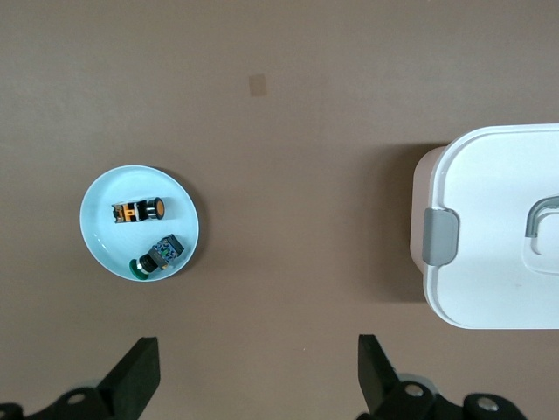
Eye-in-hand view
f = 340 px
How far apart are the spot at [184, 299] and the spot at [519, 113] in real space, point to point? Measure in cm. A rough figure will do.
Somewhere around 59 cm.

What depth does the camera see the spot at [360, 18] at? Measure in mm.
That's 472 mm.

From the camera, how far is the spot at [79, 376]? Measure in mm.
Estimated at 602 mm.

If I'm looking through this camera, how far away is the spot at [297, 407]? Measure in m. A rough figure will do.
About 0.60 m from the camera.

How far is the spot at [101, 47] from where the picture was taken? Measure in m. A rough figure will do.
Around 0.49 m.

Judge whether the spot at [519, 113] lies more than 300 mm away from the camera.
yes

